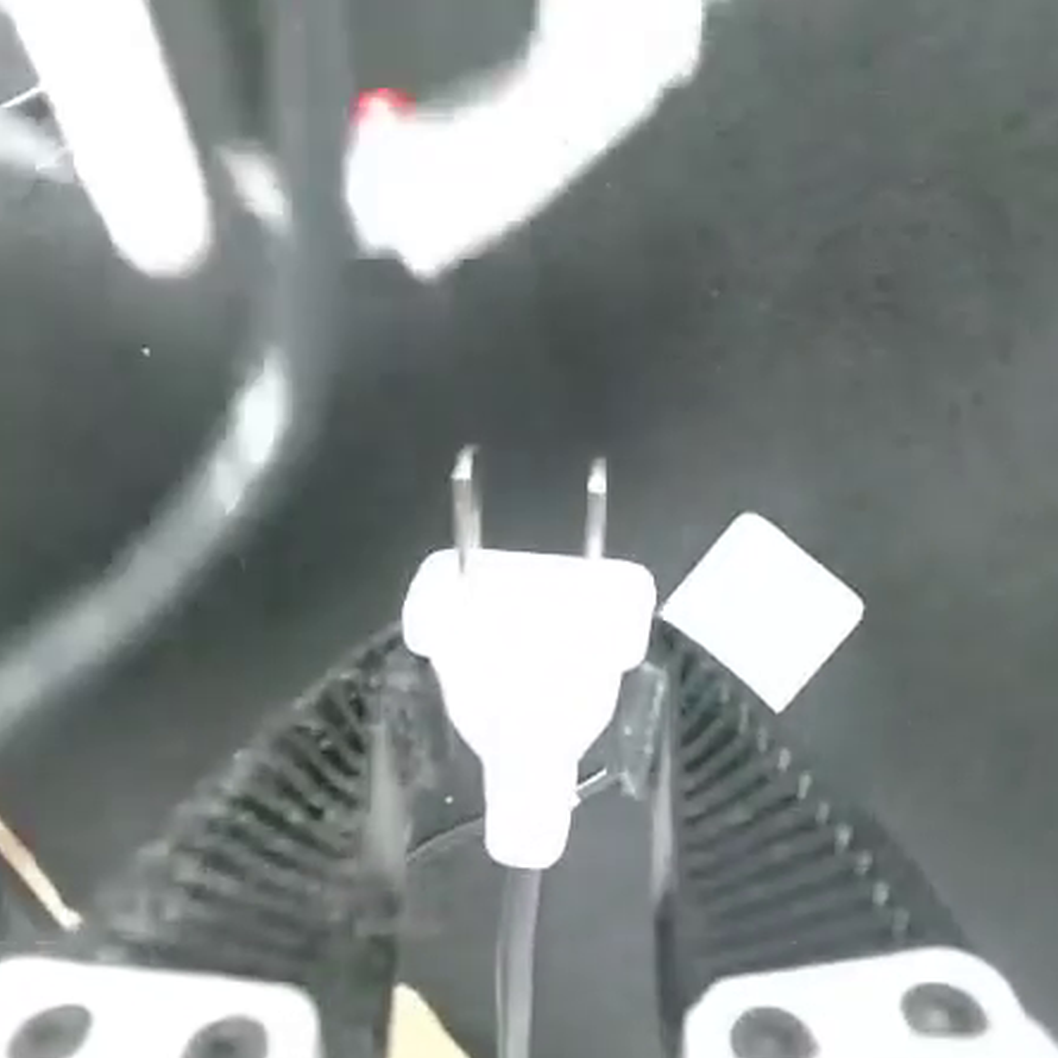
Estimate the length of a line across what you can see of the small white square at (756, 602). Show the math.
Actual span ≈ 3.7 cm
Edge pixels: (701, 557), (826, 660)
Span in the image = √((826 - 701)² + (660 - 557)²) = 162 px
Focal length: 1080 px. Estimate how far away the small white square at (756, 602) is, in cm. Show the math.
Distance from the camera = focal length · actual span / span in the image = 1080 · 3.7 / 162 = 24.7 cm
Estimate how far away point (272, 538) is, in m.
0.23
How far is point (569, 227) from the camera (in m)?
0.22
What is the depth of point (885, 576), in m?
0.24
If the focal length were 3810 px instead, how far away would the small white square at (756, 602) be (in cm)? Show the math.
Distance from the camera = focal length · actual span / span in the image = 3810 · 3.7 / 162 = 87.0 cm
